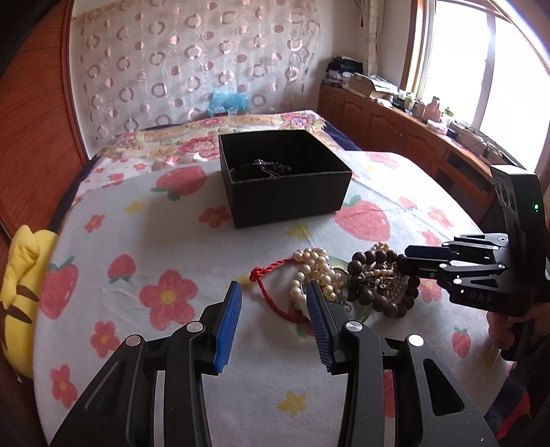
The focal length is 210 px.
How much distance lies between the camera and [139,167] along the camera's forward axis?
0.770m

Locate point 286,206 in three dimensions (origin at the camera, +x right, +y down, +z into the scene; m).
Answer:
(0.012, -0.027, 0.210)

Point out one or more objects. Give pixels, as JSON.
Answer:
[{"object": "window", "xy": [481, 62]}]

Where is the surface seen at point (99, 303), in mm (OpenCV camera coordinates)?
(-163, 65, 138)

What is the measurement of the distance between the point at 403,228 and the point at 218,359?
0.838 ft

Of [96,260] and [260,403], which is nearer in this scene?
[260,403]

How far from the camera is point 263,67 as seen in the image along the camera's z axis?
4.930 ft

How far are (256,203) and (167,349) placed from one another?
15.1cm

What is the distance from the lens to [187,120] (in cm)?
164.4

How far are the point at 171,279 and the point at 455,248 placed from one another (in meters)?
0.278

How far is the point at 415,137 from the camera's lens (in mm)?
1056

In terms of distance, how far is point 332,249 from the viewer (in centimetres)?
20.4

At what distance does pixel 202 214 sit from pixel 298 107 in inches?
83.50

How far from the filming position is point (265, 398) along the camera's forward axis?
0.364 ft

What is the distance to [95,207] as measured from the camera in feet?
0.731

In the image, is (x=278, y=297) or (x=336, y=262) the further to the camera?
(x=336, y=262)

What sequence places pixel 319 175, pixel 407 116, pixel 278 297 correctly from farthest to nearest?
1. pixel 407 116
2. pixel 319 175
3. pixel 278 297

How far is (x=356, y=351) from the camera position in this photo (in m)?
0.062
